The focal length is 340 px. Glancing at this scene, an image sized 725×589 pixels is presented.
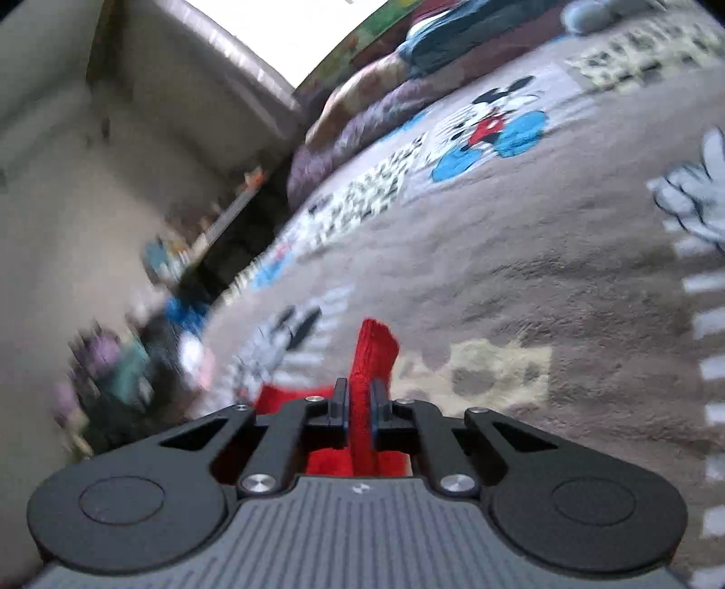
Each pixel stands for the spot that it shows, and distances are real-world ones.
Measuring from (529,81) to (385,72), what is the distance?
26.21 inches

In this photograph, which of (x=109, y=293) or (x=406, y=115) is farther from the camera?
(x=109, y=293)

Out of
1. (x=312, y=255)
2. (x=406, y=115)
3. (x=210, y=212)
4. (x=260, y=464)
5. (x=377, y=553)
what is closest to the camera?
(x=377, y=553)

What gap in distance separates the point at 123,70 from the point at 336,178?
2.111 m

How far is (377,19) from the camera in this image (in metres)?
1.014

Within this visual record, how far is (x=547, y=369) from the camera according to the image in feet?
0.483

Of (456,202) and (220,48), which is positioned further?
(220,48)

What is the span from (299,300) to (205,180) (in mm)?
2047

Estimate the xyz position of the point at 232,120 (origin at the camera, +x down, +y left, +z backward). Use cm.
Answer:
(-108.3, 74.4, -166.6)

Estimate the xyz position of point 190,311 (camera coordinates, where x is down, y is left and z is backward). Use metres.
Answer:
(0.031, 0.773, -1.409)

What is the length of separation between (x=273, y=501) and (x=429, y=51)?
1.061 m

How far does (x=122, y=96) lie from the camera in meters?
1.648

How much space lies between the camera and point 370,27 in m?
1.056

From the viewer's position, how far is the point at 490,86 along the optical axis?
0.571 meters

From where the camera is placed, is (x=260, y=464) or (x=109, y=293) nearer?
(x=260, y=464)

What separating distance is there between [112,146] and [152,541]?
8.285 ft

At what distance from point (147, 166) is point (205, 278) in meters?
1.074

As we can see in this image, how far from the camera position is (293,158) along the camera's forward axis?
1628 mm

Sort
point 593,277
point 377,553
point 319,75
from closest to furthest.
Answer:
point 377,553 < point 593,277 < point 319,75

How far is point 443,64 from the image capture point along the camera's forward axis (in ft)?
2.502

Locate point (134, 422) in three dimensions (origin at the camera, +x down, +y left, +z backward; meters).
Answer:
(0.244, 0.469, -0.559)

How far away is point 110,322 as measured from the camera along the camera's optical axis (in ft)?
5.131

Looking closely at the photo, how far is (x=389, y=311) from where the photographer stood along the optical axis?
286 millimetres
